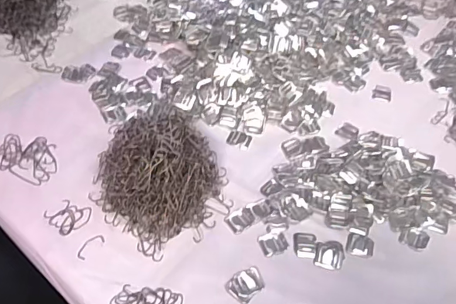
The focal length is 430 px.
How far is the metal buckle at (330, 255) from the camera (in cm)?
56.4
